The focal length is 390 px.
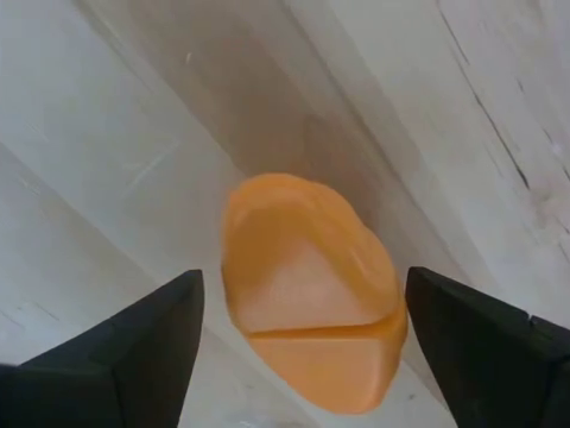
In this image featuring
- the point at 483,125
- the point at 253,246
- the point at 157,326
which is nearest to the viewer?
the point at 157,326

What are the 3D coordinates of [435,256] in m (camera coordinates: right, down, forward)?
(0.049, 0.014, 0.129)

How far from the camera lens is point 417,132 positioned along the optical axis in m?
0.111

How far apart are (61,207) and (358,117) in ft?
0.285

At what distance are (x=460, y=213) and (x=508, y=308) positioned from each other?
0.049 metres

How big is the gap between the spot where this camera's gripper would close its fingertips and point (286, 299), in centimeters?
1.4

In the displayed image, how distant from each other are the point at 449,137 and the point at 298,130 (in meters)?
0.044

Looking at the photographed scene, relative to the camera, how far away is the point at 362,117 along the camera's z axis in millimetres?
108

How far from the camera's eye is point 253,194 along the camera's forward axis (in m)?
0.090

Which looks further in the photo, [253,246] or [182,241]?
[182,241]

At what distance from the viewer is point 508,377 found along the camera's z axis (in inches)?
2.71

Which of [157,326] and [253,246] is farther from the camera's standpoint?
[253,246]

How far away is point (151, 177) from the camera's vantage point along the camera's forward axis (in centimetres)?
10.6

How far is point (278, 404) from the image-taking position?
5.80 inches

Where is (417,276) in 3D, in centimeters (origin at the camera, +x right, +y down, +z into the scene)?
(3.4, 1.6, 10.2)

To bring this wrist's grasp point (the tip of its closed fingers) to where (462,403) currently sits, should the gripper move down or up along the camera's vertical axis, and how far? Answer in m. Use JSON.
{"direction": "down", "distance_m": 0.021}

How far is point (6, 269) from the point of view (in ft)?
0.364

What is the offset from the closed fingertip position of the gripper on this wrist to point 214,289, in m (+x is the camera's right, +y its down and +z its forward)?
(-0.029, 0.005, 0.014)

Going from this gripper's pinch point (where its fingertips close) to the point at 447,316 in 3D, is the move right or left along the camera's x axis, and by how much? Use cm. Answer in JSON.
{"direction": "right", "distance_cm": 3.0}

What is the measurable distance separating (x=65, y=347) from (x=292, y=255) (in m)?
0.050

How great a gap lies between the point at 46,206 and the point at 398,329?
101 mm

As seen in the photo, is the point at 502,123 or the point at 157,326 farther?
the point at 502,123

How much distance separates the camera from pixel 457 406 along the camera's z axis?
84 mm

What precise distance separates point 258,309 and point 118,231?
0.157ft

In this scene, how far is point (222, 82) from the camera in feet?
0.325

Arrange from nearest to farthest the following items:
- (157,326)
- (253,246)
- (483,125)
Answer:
(157,326), (253,246), (483,125)

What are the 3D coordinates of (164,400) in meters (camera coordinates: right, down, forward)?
(-0.024, 0.036, 0.074)
